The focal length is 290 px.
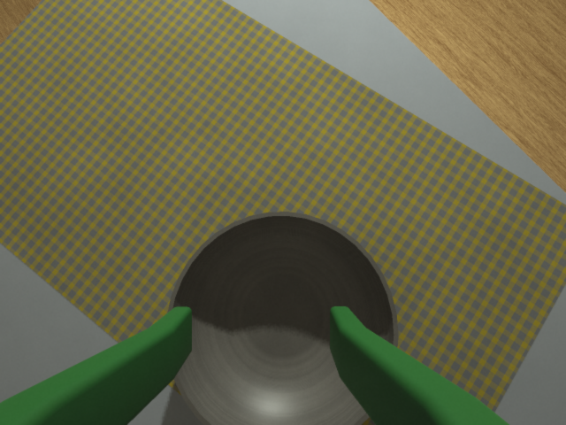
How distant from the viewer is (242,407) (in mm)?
204

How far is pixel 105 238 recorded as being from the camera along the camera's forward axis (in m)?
0.252

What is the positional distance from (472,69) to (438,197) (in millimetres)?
1067

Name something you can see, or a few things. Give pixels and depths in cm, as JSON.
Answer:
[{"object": "bowl", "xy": [276, 320], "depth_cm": 23.0}]

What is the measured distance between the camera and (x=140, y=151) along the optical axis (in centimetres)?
26.4

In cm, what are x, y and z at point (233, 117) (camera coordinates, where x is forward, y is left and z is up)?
(26.6, 4.5, 8.7)

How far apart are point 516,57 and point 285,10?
1160mm

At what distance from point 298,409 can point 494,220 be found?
21.3 centimetres

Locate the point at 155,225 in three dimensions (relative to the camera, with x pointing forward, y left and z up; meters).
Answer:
(0.252, 0.110, -0.011)

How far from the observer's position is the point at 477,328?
8.93 inches

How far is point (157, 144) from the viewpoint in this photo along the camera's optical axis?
0.265m

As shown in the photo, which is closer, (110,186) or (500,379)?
(500,379)

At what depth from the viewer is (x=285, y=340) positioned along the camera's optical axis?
0.227 metres

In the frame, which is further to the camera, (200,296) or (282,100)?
(282,100)

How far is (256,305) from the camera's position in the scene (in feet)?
0.764

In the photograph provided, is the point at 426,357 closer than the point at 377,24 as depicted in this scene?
Yes

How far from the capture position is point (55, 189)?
0.261m

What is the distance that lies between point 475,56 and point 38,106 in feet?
4.170
